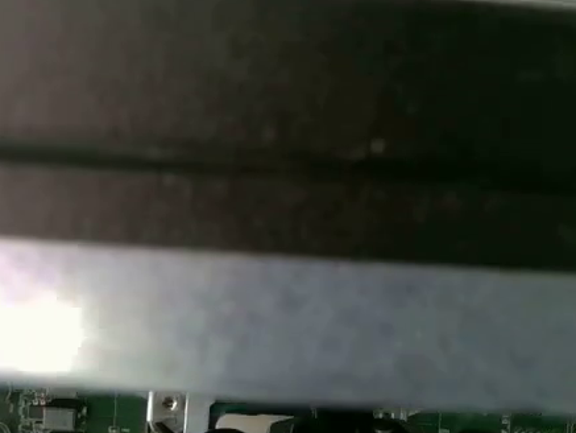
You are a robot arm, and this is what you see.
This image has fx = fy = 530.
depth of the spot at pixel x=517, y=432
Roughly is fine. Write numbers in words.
seventeen centimetres
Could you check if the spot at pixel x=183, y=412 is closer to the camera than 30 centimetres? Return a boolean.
true
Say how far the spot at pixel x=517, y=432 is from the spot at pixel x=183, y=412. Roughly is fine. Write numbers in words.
eleven centimetres
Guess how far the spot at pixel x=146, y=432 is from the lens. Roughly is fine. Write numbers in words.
seventeen centimetres
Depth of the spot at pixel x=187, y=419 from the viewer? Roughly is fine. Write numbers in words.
seventeen centimetres
